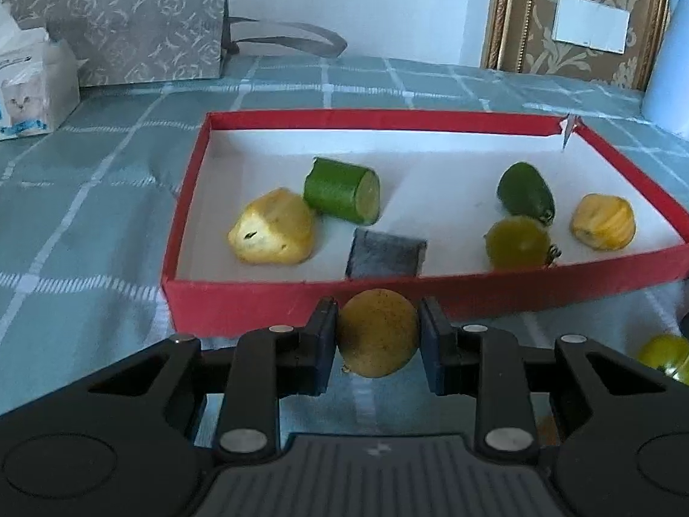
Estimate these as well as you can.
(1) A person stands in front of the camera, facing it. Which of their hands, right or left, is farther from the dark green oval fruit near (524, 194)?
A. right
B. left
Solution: A.
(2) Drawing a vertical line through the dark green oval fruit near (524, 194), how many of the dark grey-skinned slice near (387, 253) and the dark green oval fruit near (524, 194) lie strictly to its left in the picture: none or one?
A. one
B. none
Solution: A.
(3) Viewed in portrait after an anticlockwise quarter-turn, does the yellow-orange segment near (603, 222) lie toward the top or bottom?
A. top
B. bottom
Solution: A.
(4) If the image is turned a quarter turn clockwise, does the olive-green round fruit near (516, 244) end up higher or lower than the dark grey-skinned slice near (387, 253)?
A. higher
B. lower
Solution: B.
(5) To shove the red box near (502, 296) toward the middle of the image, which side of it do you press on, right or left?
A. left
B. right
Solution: B.
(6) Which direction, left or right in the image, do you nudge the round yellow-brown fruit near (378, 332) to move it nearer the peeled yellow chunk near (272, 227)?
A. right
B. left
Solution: B.
